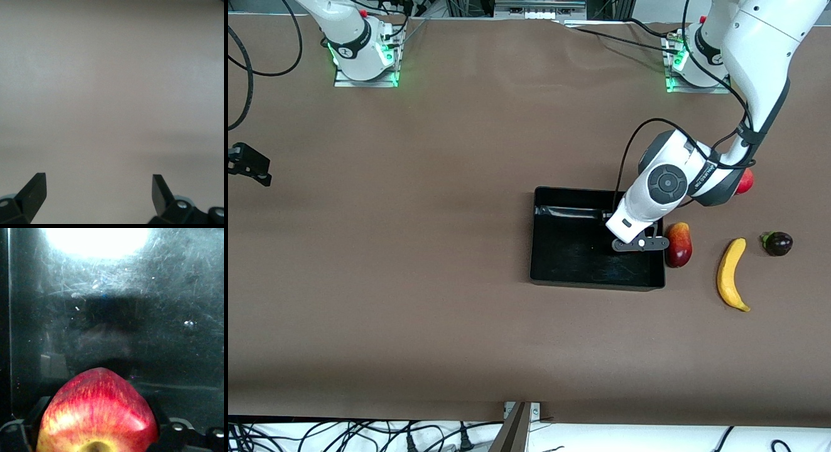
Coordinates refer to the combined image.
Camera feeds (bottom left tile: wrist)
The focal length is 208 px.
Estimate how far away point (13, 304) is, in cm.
16.9
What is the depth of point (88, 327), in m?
0.174
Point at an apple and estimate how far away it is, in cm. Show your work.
Position in the image: (97, 401)
Edges: (46, 409), (150, 409)
Apparent size = 150 - 46 = 104 px
Real size ~ 6.3 cm
Depth = focal length * real size / apparent size = 208 * 6.3 / 104 = 12.6 cm
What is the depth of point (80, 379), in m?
0.147
